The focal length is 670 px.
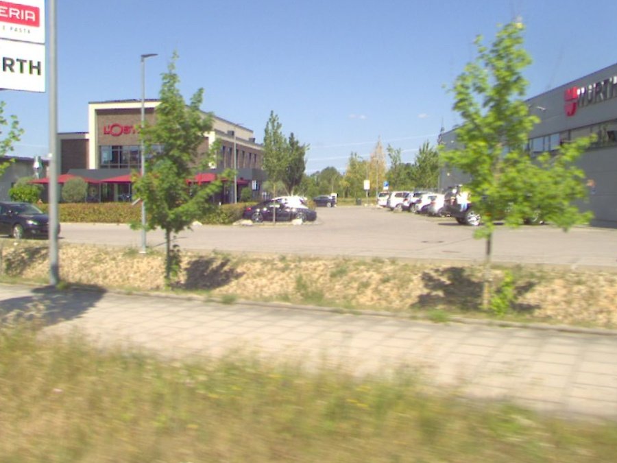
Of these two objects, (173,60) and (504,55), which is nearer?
(504,55)

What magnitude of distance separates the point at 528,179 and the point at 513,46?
213 centimetres

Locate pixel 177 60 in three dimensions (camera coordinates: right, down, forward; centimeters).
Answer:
(-300, -374, 1508)

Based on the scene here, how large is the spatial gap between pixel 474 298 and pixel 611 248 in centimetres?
764

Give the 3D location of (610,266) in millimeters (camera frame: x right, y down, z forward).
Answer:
(6960, 761, 16129)

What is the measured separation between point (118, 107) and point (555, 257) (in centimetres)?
4728

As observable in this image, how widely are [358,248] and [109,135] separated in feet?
141

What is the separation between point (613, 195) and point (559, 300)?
17951 mm

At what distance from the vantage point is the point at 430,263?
1703 centimetres

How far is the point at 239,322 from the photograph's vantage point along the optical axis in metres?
7.67

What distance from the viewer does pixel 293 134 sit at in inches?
2113

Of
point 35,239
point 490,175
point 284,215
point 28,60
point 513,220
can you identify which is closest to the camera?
point 513,220

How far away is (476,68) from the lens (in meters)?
11.5

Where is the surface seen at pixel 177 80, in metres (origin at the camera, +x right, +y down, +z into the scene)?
(-2.96, -3.27, 14.90)

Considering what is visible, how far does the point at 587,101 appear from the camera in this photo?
31968mm

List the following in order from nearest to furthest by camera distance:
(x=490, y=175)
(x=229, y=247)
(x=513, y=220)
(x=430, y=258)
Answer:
(x=513, y=220) < (x=490, y=175) < (x=430, y=258) < (x=229, y=247)

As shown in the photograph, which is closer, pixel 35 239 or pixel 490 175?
pixel 490 175

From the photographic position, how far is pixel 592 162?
104 ft

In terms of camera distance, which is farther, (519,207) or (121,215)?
(121,215)

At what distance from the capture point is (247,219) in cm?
3794

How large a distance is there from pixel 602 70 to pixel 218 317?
91.2ft

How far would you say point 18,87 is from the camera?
4771 centimetres

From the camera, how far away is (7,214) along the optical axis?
26122mm
